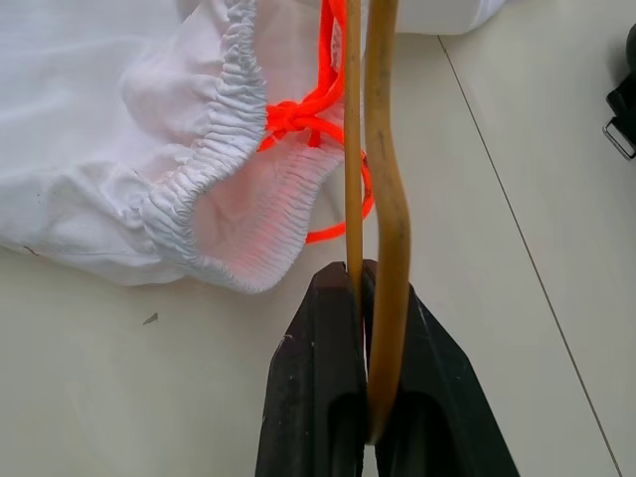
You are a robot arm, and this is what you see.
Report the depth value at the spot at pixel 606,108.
330 mm.
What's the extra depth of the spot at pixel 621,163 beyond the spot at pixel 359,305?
244 mm.
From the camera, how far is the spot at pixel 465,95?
270 mm.
